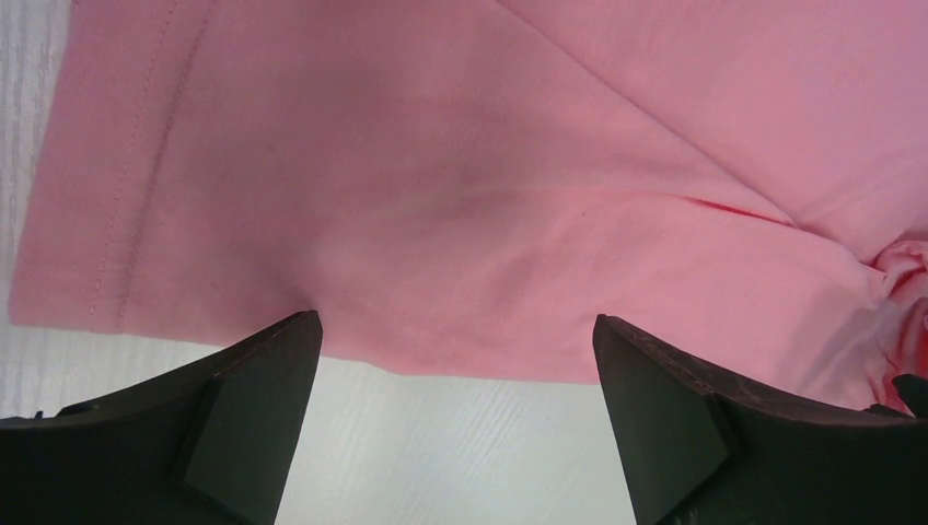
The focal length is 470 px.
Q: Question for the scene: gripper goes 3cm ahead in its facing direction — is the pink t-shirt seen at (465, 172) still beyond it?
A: yes
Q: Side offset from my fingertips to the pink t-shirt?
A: right 0.4cm
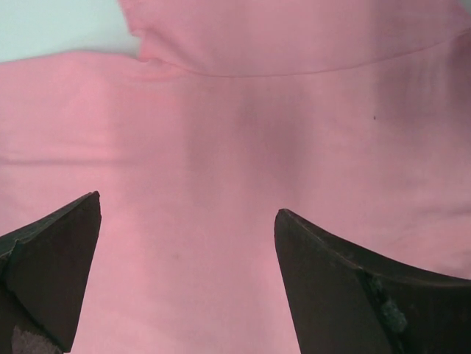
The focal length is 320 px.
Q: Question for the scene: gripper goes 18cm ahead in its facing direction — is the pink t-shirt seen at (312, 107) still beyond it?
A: no
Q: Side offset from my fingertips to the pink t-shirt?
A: right 8.4cm
